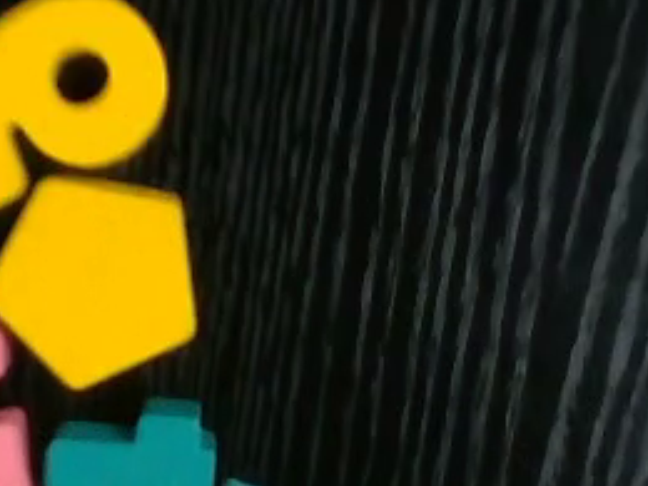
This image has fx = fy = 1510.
1. What's the depth of the spot at pixel column 634, row 447 in this frame? Roughly is fine.
Roughly 25 cm
2. Is it more than 10 cm from the camera to the spot at pixel column 542, row 26? Yes or no?
Yes
3. Distance of the spot at pixel column 93, row 287 from camera < 10 cm? Yes or no?
No
4. I want to know how far the spot at pixel column 145, row 395 is from the camera. Roughly is fine.
Roughly 25 cm
5. What's the 3D distance the spot at pixel column 542, row 26 to the spot at pixel column 93, row 287? Roughly is fine.
Roughly 8 cm
6. Looking at this photo, what's the depth of the spot at pixel column 477, row 347? Roughly is fine.
Roughly 25 cm
